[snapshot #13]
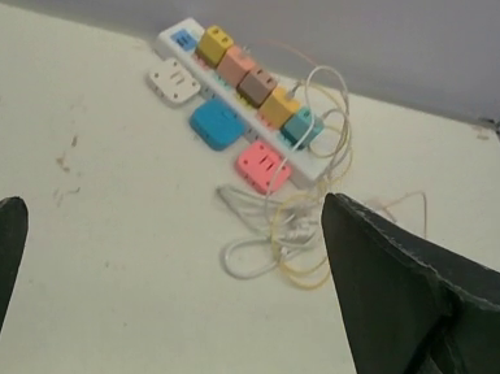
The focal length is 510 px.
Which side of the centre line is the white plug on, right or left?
left
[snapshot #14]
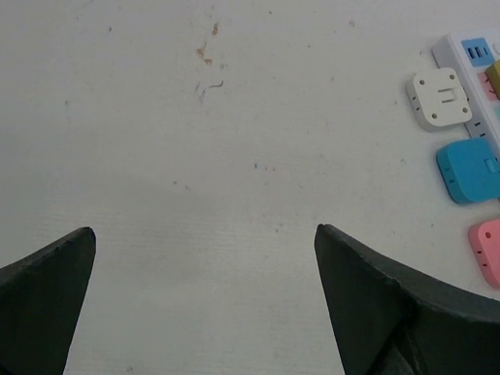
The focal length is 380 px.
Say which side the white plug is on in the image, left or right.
right
